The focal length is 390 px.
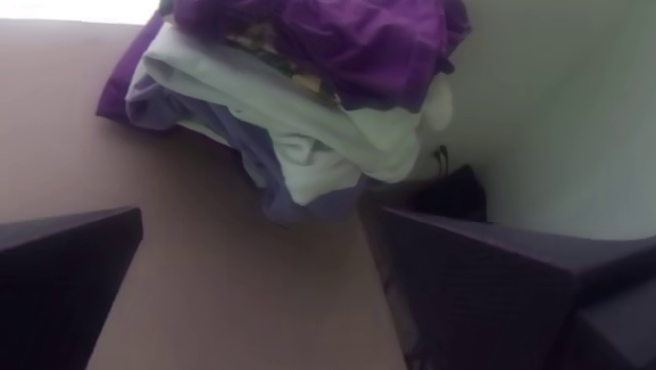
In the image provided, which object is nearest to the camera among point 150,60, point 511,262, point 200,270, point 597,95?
point 511,262

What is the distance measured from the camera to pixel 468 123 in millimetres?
1351

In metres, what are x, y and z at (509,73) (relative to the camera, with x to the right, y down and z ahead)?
(0.605, -0.332, 1.140)

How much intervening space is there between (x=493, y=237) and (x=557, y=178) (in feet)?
5.048

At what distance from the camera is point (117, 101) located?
360 mm

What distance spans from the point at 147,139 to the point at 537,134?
149.0cm

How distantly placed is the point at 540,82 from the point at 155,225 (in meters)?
1.338

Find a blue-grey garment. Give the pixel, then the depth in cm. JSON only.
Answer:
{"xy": [258, 161], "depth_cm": 34.4}

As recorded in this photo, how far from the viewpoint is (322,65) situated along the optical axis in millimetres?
292

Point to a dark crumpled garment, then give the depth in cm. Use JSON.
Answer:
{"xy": [354, 29], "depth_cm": 27.7}

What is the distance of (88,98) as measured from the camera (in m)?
0.381

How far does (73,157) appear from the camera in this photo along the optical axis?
34.2 cm

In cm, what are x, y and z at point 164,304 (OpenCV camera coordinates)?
(-14.3, 11.4, 32.2)

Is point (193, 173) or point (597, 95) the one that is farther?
point (597, 95)

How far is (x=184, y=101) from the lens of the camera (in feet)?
1.032

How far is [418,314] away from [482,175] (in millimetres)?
1759

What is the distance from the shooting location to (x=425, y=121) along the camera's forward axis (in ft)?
1.093

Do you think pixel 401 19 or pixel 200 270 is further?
pixel 200 270

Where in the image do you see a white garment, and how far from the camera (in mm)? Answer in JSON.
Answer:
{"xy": [230, 81], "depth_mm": 296}

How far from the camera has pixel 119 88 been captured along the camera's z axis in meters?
0.361
